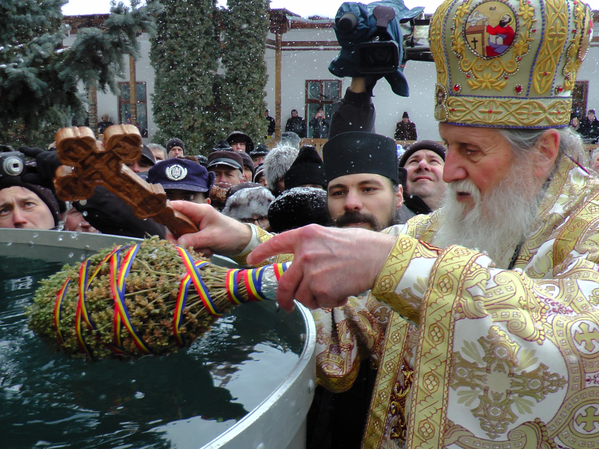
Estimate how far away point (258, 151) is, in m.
6.225
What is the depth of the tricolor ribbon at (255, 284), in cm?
83.5
